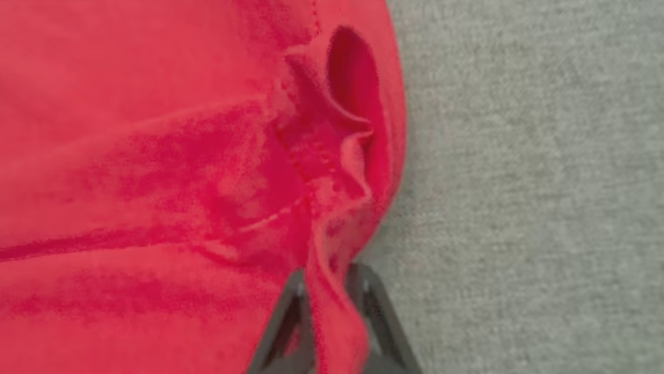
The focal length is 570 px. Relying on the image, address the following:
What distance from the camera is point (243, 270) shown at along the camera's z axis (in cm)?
10.6

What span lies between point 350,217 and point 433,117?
0.106 feet

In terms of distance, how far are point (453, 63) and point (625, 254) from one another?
2.05 inches

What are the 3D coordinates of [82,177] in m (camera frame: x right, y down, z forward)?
(-0.052, -0.002, 0.118)

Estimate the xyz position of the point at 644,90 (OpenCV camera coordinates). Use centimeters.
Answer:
(6.1, -1.8, 11.5)

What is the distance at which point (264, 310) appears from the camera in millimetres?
102

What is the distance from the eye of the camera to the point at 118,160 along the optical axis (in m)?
0.117

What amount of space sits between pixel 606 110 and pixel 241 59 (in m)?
0.077

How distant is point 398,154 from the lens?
112mm

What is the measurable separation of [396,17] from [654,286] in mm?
77

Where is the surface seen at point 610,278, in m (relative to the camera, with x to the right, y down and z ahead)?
(0.047, 0.016, 0.097)

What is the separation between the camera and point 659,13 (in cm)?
12.4

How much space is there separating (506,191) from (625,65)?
0.038 meters

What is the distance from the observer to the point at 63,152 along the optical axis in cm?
12.0

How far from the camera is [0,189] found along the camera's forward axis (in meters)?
0.119

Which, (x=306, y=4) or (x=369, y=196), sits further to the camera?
(x=306, y=4)

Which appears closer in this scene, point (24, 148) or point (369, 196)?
point (369, 196)

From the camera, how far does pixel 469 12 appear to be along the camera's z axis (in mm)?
132

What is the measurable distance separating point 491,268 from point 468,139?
2.7cm

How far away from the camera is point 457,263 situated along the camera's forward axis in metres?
0.103
